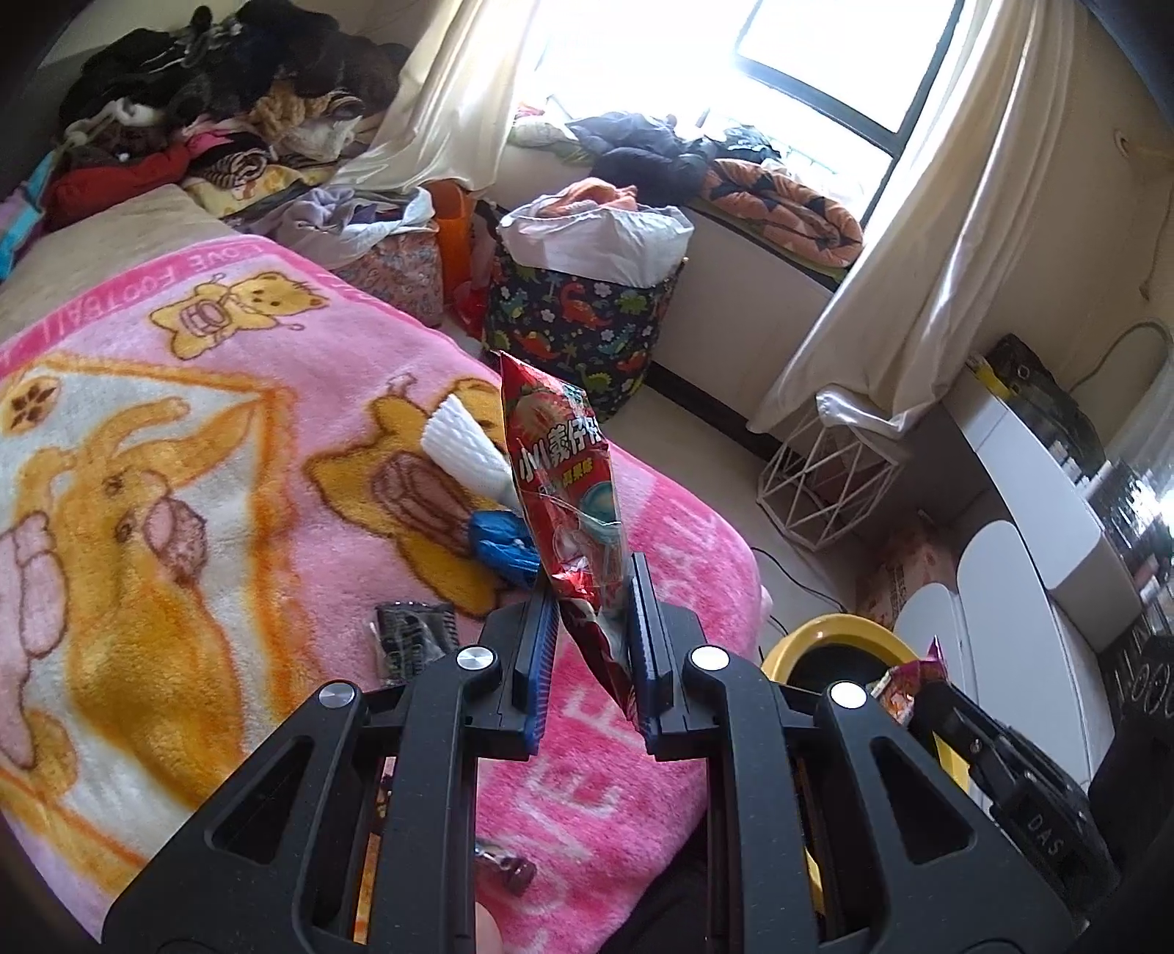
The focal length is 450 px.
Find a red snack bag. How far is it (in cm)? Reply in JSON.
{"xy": [556, 448], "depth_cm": 11.7}
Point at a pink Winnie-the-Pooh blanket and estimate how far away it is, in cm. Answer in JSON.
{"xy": [218, 485], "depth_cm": 23.5}
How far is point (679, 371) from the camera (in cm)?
154.2
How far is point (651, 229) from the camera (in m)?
1.023
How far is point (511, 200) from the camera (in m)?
1.455
